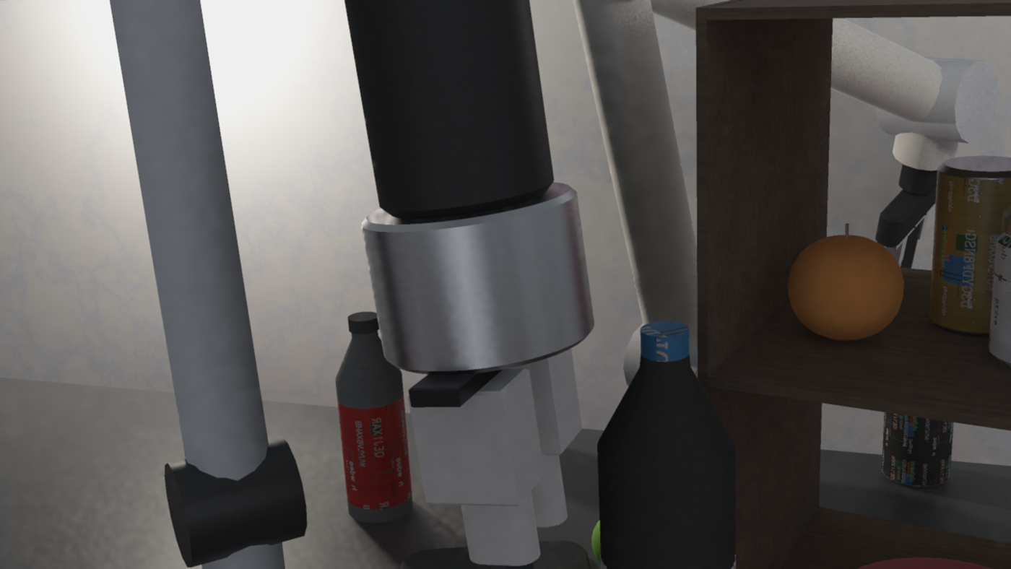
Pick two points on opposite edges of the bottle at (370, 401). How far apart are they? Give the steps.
Real size ≈ 21.1 cm
Edge pixels: (362, 312), (382, 522)
Size in pixels = √((382 - 362)² + (522 - 312)²) = 211 px
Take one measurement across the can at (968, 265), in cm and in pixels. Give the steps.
Real size ≈ 13.0 cm
Edge pixels: (965, 335), (975, 156)
Size in pixels = √((975 - 965)² + (335 - 156)²) = 179 px
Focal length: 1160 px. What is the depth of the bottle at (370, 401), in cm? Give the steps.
Distance from the camera = focal length × real size / size in pixels = 1160 × 21.1 / 211 = 116.0 cm
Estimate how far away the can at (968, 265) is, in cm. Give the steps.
Distance from the camera = focal length × real size / size in pixels = 1160 × 13.0 / 179 = 84.2 cm
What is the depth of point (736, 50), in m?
0.783
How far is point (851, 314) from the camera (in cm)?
81.4
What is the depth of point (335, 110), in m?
1.666
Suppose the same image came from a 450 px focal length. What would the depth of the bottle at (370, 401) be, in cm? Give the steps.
Distance from the camera = focal length × real size / size in pixels = 450 × 21.1 / 211 = 45.0 cm
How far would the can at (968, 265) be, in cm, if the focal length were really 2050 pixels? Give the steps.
Distance from the camera = focal length × real size / size in pixels = 2050 × 13.0 / 179 = 148.9 cm
